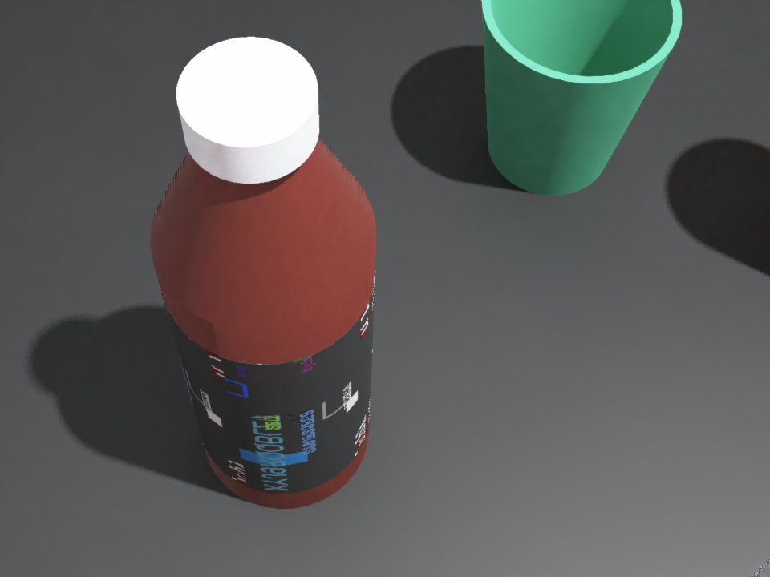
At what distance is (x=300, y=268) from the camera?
27.7 cm

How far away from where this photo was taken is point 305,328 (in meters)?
0.29

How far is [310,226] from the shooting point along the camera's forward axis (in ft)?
0.89

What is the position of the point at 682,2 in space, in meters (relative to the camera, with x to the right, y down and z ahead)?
(0.130, -0.125, 0.515)

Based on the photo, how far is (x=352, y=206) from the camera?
0.29 metres

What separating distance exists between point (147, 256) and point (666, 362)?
0.642 feet

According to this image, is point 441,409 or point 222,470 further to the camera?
point 441,409

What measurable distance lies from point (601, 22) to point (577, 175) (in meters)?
0.06

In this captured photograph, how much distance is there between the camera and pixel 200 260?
0.908 feet

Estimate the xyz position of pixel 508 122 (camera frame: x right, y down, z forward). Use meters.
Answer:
(0.045, -0.060, 0.428)

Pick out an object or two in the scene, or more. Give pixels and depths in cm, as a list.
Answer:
- cup (562, 110): 40.4 cm

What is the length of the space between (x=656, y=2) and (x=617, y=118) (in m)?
0.04

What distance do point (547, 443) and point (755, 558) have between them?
0.08 meters

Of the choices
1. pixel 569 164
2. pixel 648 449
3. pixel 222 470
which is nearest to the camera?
pixel 222 470

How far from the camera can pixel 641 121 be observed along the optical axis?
1.578ft

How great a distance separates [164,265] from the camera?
28.8cm

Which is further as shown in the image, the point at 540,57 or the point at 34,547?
the point at 540,57

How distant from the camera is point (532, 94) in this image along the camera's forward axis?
40.2 centimetres
